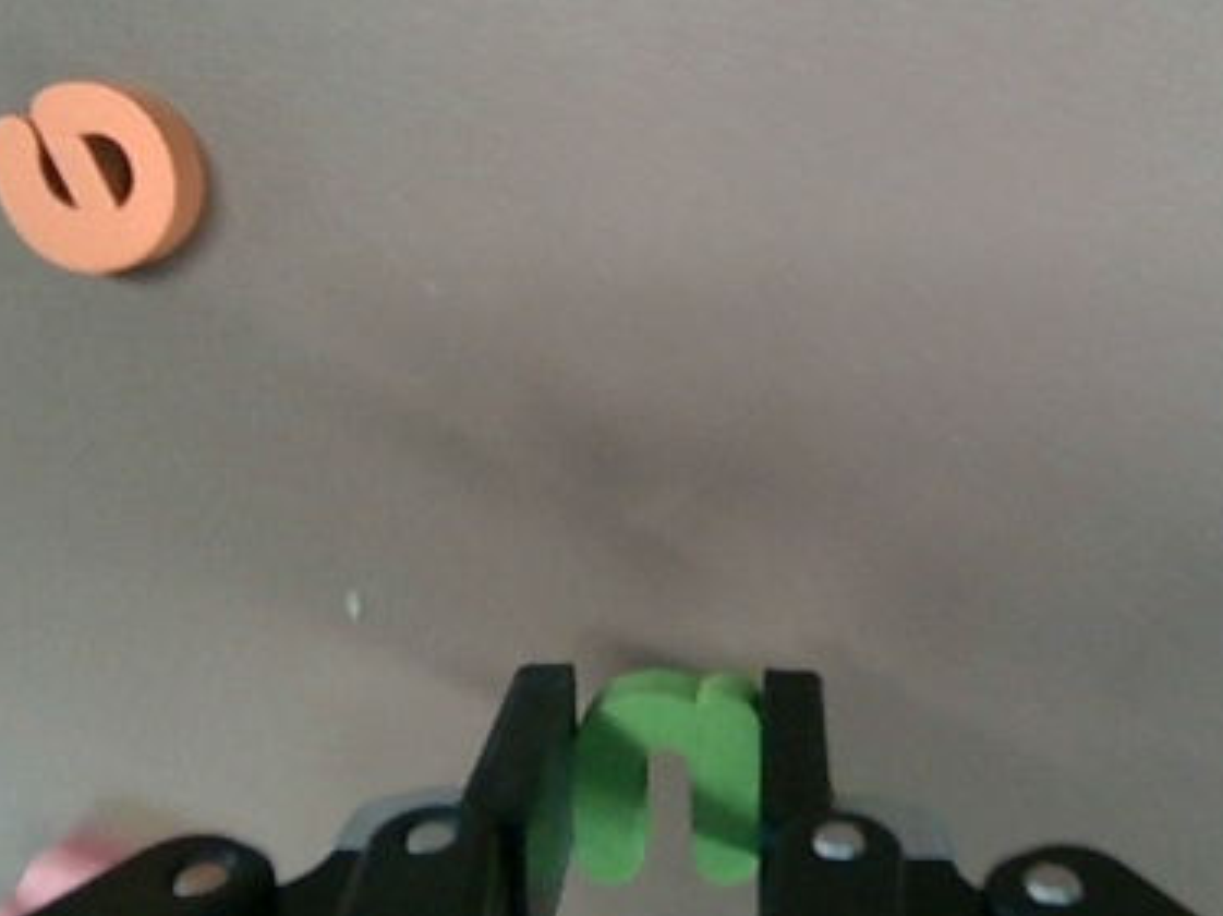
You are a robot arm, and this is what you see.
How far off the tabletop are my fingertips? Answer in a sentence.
The fingertips are 1.9 centimeters off the tabletop.
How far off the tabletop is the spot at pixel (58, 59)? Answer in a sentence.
The spot at pixel (58, 59) is 0.0 centimeters above the tabletop.
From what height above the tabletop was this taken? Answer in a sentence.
The camera is 16.8 centimeters above the tabletop.
